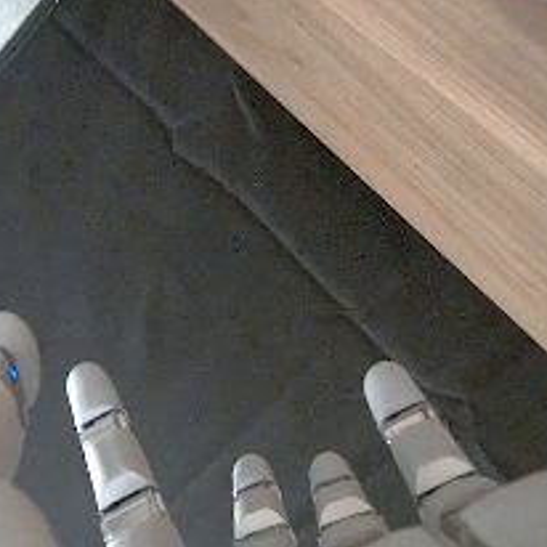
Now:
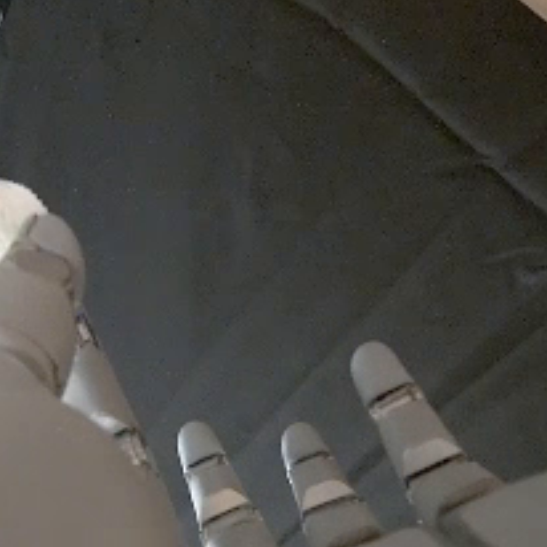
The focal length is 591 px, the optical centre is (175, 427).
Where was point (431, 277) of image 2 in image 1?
[298, 407]
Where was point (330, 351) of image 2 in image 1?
[212, 461]
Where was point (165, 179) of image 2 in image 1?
[71, 297]
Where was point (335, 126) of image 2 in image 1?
[224, 269]
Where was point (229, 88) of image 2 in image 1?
[136, 228]
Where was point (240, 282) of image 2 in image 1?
[129, 396]
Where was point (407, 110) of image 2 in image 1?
[284, 264]
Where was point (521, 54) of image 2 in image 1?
[375, 232]
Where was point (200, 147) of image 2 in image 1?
[105, 273]
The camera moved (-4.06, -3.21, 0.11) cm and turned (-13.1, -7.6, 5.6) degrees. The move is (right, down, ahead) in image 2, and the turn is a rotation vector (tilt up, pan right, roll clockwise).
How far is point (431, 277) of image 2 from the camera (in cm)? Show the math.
Same point in image 1: (298, 407)
Lens distortion: small, but non-square pixels can throw off triangulation
Estimated depth ~ 47.1 cm
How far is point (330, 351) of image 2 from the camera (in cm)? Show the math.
Same point in image 1: (212, 461)
Lens distortion: small, but non-square pixels can throw off triangulation
Estimated depth ~ 51.1 cm
